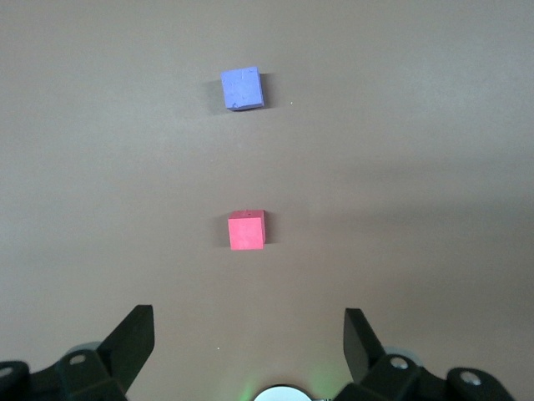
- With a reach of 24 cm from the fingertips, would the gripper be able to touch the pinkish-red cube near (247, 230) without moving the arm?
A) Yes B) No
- B) No
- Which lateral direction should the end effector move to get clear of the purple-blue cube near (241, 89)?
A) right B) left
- A) right
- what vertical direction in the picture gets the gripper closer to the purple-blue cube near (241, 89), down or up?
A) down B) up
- B) up
